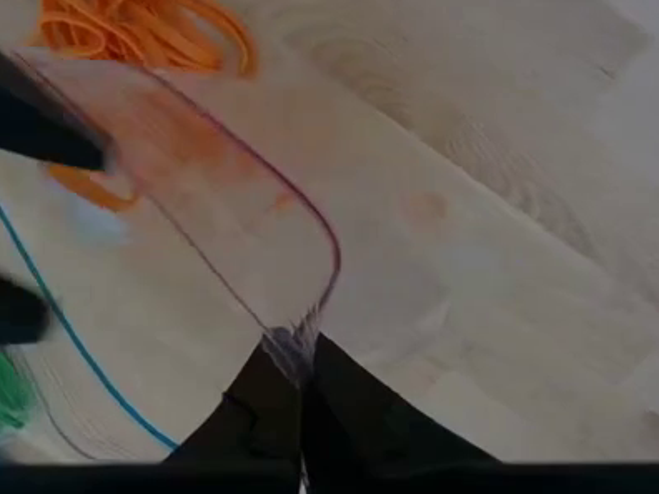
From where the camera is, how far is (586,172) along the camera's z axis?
10.42 inches

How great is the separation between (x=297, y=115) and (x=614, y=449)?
0.815ft

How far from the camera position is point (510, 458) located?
31.9 cm

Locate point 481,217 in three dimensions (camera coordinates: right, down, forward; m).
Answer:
(0.072, -0.014, 0.273)

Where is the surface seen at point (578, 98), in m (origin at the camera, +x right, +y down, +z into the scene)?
(0.108, -0.065, 0.254)

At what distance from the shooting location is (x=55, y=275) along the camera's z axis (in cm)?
29.2

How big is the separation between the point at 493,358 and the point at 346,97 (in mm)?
156

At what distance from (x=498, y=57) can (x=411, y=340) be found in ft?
0.473

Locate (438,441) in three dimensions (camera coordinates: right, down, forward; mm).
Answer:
(13, 23, 65)

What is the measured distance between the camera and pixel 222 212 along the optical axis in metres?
0.274

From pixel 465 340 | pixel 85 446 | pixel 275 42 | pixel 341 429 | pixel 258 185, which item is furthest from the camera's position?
pixel 85 446

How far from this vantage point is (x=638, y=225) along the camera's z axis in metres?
0.272

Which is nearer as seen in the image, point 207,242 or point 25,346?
point 207,242

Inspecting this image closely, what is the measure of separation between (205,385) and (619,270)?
0.225 meters

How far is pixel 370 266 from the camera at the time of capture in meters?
0.282

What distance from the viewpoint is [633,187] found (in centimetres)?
26.6

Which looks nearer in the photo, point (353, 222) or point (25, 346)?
point (353, 222)

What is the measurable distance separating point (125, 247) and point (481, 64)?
0.198m

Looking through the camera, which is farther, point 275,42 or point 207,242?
point 207,242

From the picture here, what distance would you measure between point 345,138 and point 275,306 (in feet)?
0.316

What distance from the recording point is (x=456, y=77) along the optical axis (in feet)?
0.828

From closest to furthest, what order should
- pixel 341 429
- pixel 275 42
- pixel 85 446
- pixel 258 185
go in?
pixel 341 429
pixel 275 42
pixel 258 185
pixel 85 446

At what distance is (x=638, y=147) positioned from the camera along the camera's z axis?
26.1 cm
